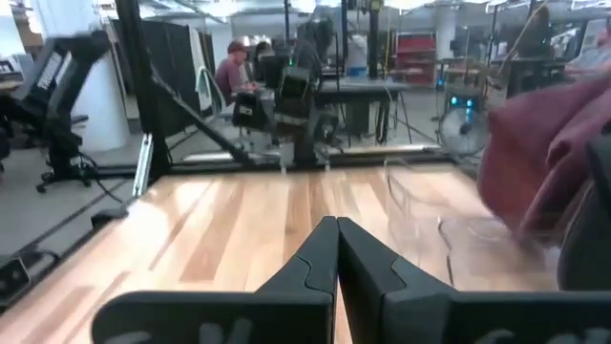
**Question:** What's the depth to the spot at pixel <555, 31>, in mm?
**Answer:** Roughly 3794 millimetres.

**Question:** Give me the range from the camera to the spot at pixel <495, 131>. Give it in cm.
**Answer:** Somewhere near 48.0 centimetres.

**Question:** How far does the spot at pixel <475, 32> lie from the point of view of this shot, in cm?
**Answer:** About 421.8 centimetres from the camera.

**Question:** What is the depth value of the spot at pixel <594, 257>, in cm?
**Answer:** That's 27.7 centimetres.

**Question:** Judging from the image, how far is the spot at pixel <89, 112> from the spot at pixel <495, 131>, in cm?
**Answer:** About 434.4 centimetres apart.

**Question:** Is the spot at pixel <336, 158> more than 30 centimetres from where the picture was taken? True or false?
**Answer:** true

